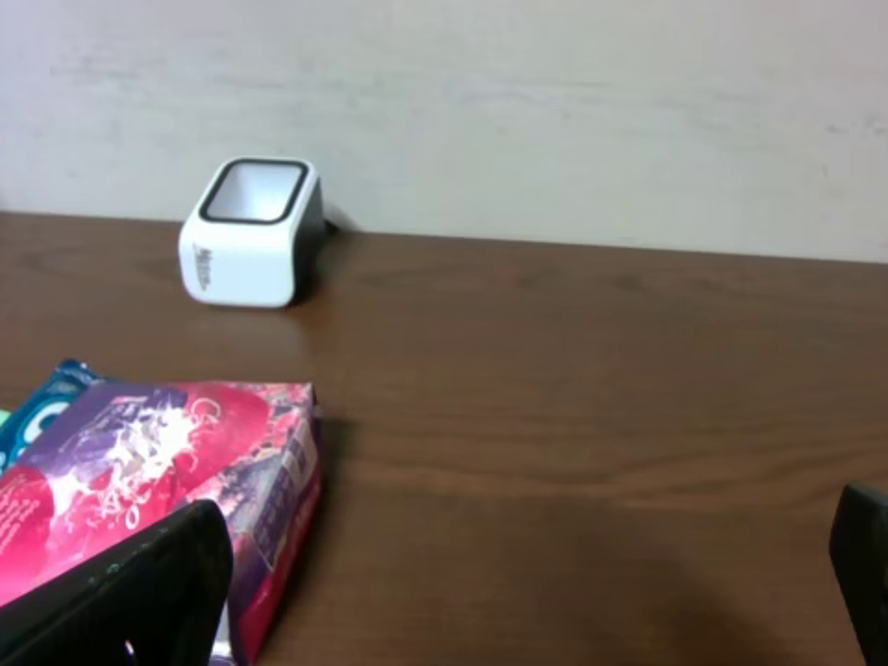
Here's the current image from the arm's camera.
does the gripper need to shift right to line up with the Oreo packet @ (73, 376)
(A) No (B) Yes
A
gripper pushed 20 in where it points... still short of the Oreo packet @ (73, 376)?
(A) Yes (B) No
B
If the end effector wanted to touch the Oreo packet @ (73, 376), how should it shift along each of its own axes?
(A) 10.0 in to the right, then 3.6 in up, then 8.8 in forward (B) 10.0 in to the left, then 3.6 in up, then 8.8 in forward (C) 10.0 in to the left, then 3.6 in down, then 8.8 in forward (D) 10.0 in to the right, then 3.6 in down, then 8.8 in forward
C
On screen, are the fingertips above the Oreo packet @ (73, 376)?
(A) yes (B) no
B
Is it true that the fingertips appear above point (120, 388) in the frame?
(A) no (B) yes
A
